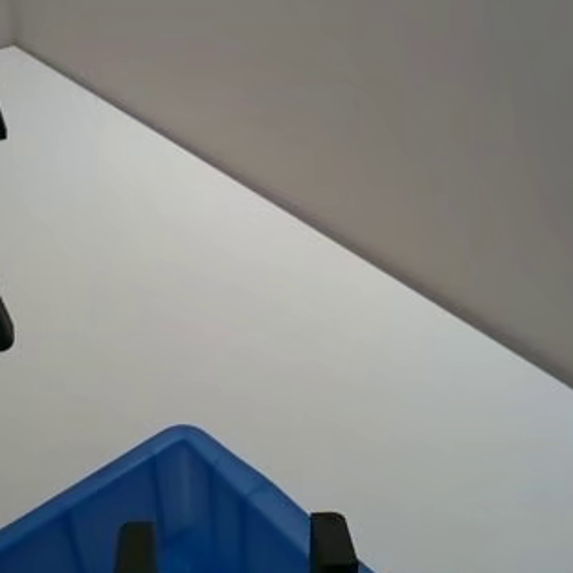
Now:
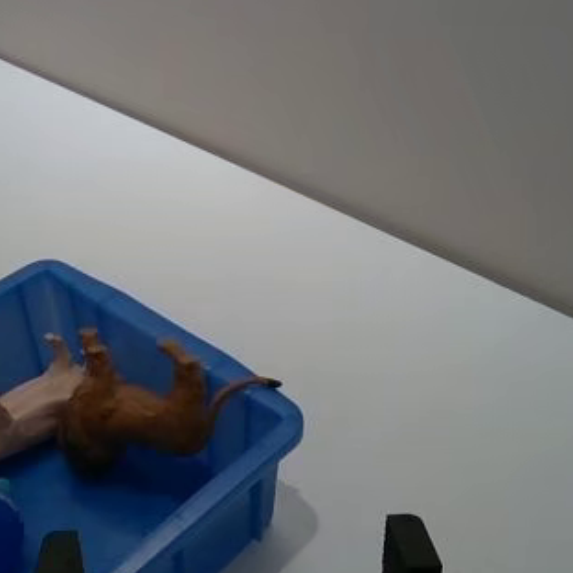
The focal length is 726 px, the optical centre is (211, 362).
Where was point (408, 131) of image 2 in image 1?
out of view
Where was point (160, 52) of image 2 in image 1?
[311, 140]
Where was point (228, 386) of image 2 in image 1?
out of view
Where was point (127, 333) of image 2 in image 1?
[274, 536]
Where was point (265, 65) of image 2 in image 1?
[434, 175]
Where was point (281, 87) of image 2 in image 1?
[451, 201]
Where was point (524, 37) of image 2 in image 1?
out of view
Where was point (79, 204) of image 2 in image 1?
[211, 309]
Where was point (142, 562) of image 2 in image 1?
out of view
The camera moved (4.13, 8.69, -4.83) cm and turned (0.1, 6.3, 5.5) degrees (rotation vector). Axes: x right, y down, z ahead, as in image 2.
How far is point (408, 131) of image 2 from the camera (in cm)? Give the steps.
In image 1: out of view, so can't triangulate
Depth by eye ≈ 48.0 cm
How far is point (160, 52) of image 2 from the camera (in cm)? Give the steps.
In image 1: (311, 140)
Lens distortion: small
Corrected for the turn = (311, 140) rotated by (-0.1, -6.3, -5.5) degrees = (209, 138)
Disparity in y = 138 - 52 = 86 px
Pixels from centre = 138 - 362 = -224 px
Depth = (focal length * move down - pixels from centre * move ahead) / disparity = (726 * 8.69 - (-224) * (-4.83)) / 86 = (6308.94 - 1081.92) / 86 = 5227.02 / 86 = 60.8 cm
